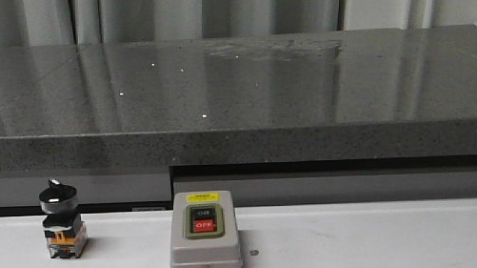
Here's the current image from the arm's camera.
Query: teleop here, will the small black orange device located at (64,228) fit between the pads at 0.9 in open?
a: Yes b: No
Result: b
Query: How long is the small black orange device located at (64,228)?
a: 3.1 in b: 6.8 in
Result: a
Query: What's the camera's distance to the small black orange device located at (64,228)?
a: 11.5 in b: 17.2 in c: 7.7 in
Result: b
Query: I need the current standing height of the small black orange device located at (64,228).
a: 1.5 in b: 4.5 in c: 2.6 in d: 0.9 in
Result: c
